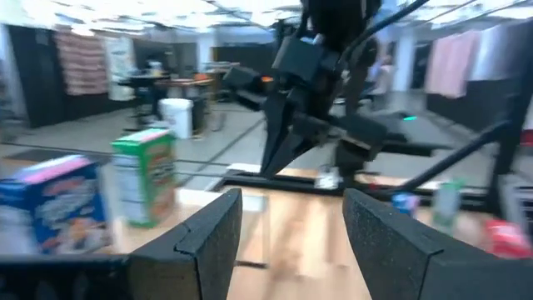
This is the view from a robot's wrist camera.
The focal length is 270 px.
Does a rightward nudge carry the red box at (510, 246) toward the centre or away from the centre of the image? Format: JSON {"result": "away from the centre"}
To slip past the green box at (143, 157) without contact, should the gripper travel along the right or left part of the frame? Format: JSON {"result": "right"}
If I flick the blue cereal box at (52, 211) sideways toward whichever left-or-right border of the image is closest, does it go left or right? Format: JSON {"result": "left"}
